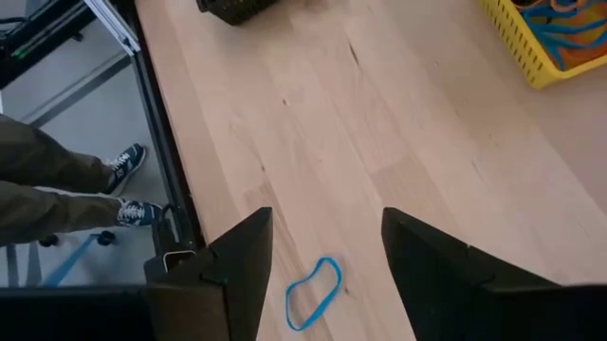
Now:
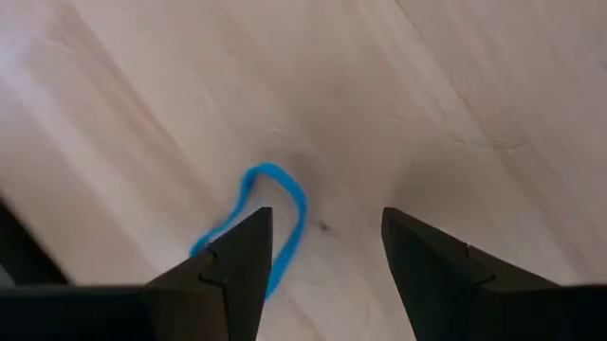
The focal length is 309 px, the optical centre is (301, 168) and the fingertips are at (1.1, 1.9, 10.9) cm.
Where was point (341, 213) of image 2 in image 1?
[355, 285]
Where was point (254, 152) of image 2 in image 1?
[323, 251]
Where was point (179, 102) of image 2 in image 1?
[299, 225]
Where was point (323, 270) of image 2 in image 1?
[342, 313]
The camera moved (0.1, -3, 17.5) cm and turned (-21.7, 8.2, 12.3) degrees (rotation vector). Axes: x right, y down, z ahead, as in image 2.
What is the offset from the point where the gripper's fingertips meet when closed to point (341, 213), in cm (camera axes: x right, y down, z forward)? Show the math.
Same point in image 1: (355, 285)
Lens distortion: small
Without the rotation = (355, 285) rotated by (21.7, -8.2, -12.3) degrees = (318, 154)
Disparity in y = 154 − 213 = -59 px
Pixels from centre = 154 − 168 = -14 px
Depth = (focal length × move down − pixels from centre × move ahead) ÷ disparity = (309 × (-3) − (-14) × 17.5) ÷ (-59) = (-927 − (-245)) ÷ (-59) = -682 ÷ (-59) = 11.6 cm
Right of the camera = (x − centre x) × depth ÷ focal length = (341 − 301) × 11.6 ÷ 309 = 1.5 cm
Down from the camera = (y − centre y) × depth ÷ focal length = (213 − 168) × 11.6 ÷ 309 = 1.7 cm
From the fingertips = (right, down, depth) − fingertips = (1.5, 1.7, 11.6) − (1.1, 1.9, 10.9) = (0.4, -0.2, 0.7) cm
Between the fingers? maybe
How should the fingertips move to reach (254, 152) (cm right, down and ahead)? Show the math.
Same point in image 1: (323, 251)
Lens distortion: small
Without the rotation = (323, 251) rotated by (21.7, -8.2, -12.3) degrees = (283, 131)
Disparity in x = 283 − 254 = 29 px
Pixels from centre = 283 − 301 = -18 px
Depth = (focal length × move right − pixels from centre × move ahead) ÷ disparity = (309 × 0.1 − (-18) × 17.5) ÷ 29 = (30.9 − (-315)) ÷ 29 = 345.9 ÷ 29 = 11.9 cm
Right of the camera = (x − centre x) × depth ÷ focal length = (254 − 301) × 11.9 ÷ 309 = -1.8 cm
Down from the camera = (y − centre y) × depth ÷ focal length = (152 − 168) × 11.9 ÷ 309 = -0.6 cm
From the fingertips = (right, down, depth) − fingertips = (-1.8, -0.6, 11.9) − (1.1, 1.9, 10.9) = (-2.9, -2.5, 1.0) cm
Between the fingers? no
